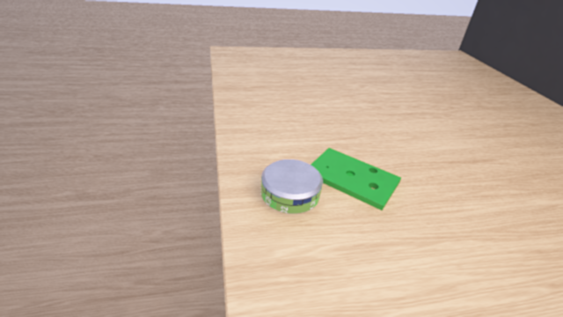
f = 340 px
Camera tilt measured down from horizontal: 36°
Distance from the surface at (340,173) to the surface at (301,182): 4 inches
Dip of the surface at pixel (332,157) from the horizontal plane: 0°
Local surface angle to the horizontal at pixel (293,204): 90°
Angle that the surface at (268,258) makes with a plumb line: 90°
